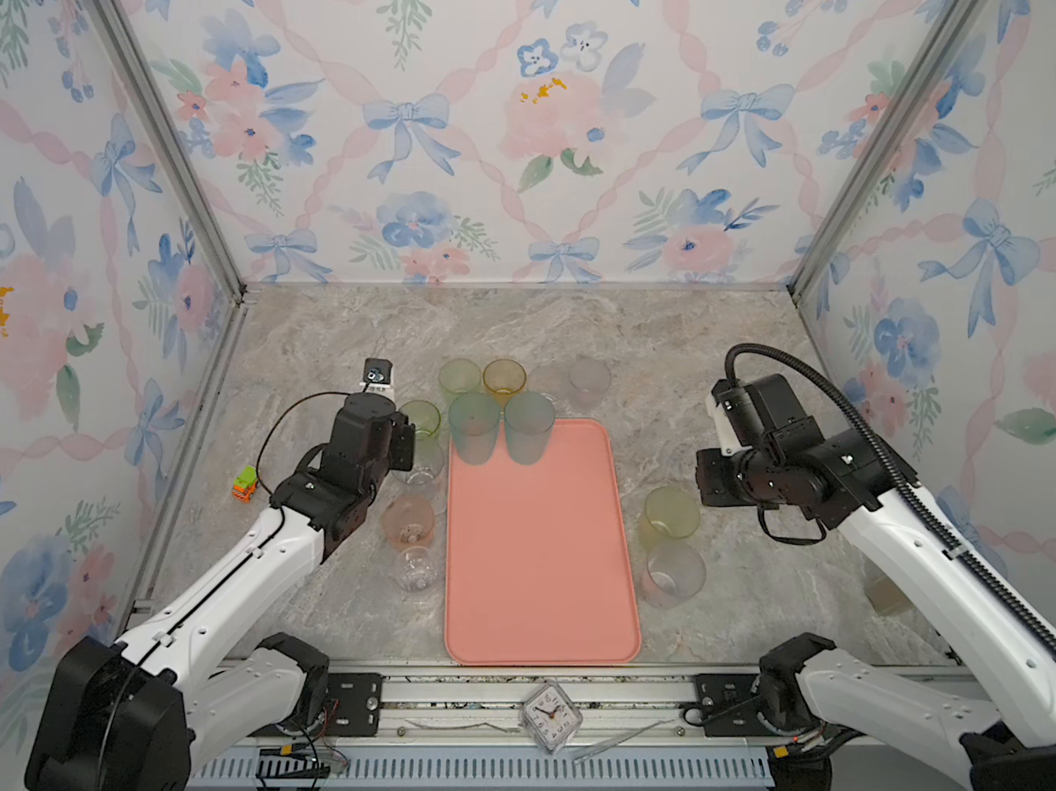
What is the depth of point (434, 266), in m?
1.252
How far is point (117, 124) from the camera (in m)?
0.899
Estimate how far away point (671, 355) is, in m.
1.143
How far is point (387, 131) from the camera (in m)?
1.018
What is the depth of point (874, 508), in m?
0.480
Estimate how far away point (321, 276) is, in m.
1.273
